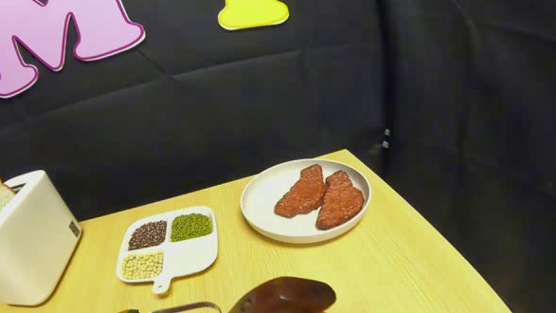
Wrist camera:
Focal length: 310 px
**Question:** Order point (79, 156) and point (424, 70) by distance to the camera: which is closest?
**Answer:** point (79, 156)

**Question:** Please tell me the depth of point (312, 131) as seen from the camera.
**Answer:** roughly 730 mm

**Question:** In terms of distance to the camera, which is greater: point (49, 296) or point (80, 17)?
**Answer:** point (80, 17)

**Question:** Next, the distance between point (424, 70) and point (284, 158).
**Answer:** roughly 434 mm

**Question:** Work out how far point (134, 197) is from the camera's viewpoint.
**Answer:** roughly 621 mm

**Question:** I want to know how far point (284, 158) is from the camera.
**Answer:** roughly 729 mm

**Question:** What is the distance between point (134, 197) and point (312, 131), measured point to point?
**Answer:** roughly 452 mm

